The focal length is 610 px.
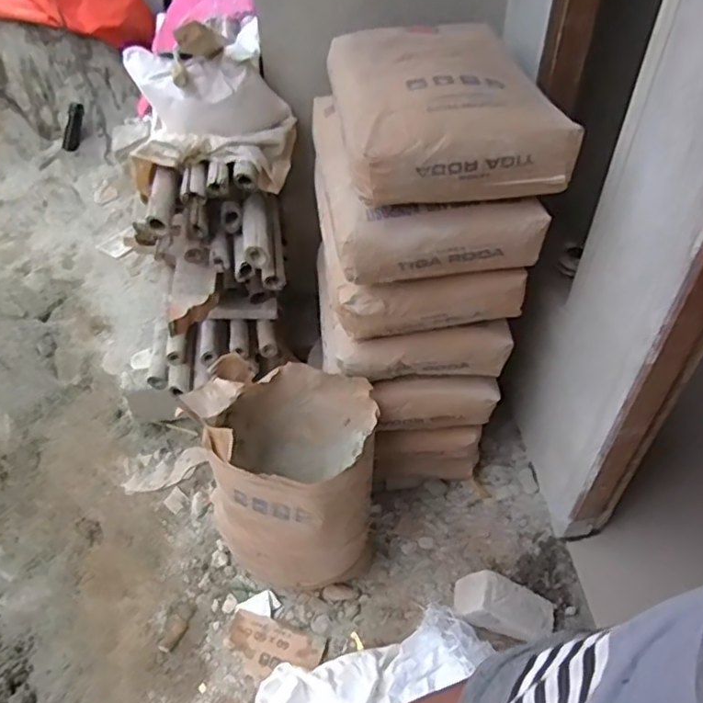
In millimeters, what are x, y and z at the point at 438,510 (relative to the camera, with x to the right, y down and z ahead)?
(221, 401, 1501)

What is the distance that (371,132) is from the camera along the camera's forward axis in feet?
3.128

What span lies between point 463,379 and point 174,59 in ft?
3.157

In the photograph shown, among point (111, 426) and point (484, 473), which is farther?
point (111, 426)

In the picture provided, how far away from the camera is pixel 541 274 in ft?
4.321

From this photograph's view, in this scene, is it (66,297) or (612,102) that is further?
(66,297)

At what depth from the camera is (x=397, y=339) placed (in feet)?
3.864

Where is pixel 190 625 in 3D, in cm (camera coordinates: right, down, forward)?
(-37.6, 64.5, 142.0)

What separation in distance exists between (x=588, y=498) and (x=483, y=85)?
86.5 cm

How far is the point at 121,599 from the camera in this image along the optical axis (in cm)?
150.1

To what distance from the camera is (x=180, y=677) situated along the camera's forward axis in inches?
52.70

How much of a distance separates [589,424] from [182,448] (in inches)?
44.24

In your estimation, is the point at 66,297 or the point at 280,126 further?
the point at 66,297

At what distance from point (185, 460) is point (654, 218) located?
134.3cm

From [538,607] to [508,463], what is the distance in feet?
1.248

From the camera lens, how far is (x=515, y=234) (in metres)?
1.034

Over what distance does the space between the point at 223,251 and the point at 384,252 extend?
1.789ft

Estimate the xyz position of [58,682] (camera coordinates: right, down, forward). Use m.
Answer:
(-0.688, 0.780, 1.433)

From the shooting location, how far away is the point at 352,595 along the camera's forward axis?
1385mm

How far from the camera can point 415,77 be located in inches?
39.73

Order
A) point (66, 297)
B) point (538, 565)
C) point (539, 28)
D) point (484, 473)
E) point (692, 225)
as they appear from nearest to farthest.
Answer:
1. point (692, 225)
2. point (539, 28)
3. point (538, 565)
4. point (484, 473)
5. point (66, 297)

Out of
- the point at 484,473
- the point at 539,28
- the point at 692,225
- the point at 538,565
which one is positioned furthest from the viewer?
the point at 484,473

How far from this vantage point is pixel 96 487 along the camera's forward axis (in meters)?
1.732
